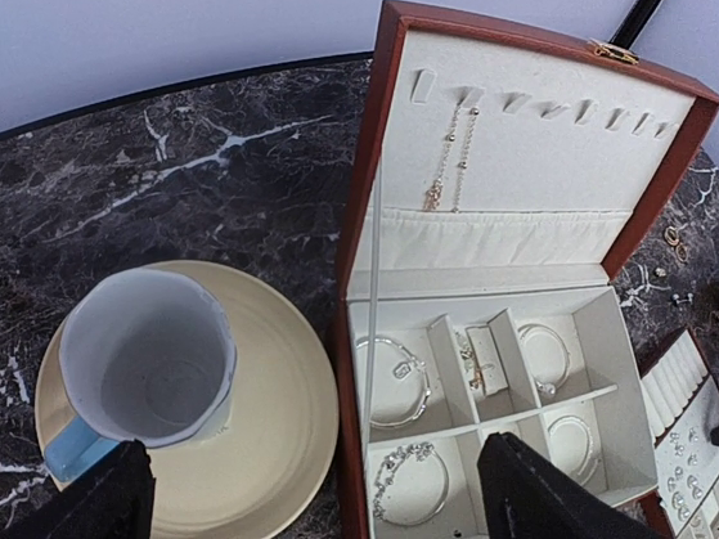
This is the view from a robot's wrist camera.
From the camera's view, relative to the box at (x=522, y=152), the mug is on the left.
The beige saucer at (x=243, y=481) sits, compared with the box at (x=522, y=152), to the left in the photo.
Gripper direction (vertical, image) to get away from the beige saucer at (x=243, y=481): up.
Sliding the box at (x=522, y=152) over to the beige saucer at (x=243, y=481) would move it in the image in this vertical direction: down.
